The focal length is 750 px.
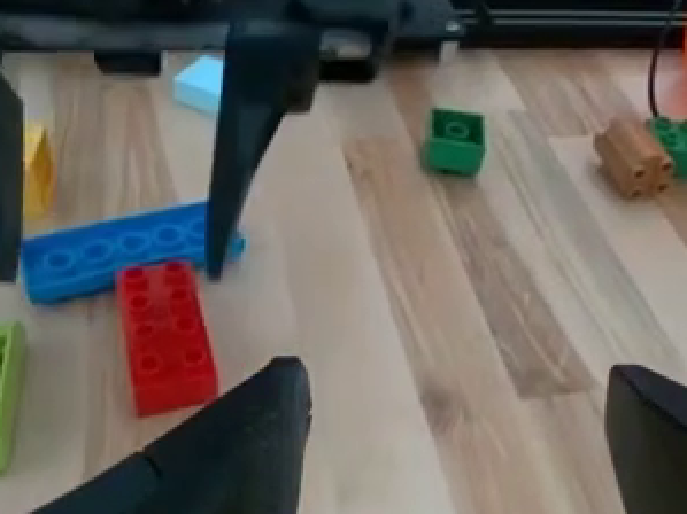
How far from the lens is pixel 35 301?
326 millimetres

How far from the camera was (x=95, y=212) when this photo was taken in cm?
37.6

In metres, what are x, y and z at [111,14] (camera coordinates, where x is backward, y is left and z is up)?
(-0.242, 0.073, 0.077)

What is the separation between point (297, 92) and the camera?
0.839 ft

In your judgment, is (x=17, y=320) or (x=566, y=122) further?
(x=566, y=122)

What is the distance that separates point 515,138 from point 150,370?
0.893 feet

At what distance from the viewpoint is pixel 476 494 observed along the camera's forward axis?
28.6cm

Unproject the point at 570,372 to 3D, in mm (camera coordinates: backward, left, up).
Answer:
(-333, -103, -53)

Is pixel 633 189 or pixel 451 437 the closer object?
pixel 451 437

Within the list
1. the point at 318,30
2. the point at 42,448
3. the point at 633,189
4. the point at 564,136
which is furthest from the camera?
the point at 564,136

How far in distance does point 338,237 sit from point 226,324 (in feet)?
0.259

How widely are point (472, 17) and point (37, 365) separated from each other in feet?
1.223

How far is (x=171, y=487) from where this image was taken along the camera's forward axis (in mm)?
68

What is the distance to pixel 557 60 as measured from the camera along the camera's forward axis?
0.534m

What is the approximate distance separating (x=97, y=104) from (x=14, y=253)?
22.1cm

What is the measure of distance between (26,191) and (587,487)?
0.282 metres

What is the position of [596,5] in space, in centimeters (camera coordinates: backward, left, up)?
(-57.7, -19.9, 19.8)

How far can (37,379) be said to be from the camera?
1.002 feet

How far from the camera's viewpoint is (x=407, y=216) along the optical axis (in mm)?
398

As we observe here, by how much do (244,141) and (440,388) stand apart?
0.144 metres

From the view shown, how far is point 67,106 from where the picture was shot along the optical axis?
0.434 metres

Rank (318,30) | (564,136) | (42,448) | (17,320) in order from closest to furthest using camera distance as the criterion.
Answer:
(318,30), (42,448), (17,320), (564,136)

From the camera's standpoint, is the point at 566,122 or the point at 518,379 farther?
the point at 566,122
